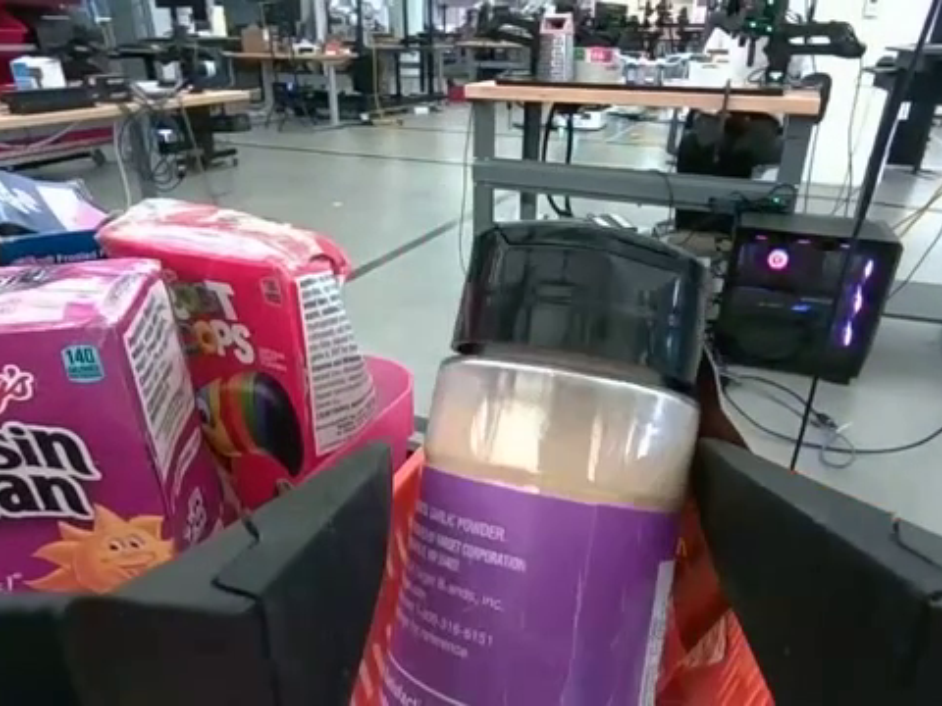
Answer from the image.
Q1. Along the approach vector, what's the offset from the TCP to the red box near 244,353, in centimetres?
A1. 7.4 centimetres.

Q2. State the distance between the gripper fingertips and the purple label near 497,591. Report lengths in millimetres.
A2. 25 millimetres.

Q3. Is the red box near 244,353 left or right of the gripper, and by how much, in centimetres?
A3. 7.8 centimetres left.

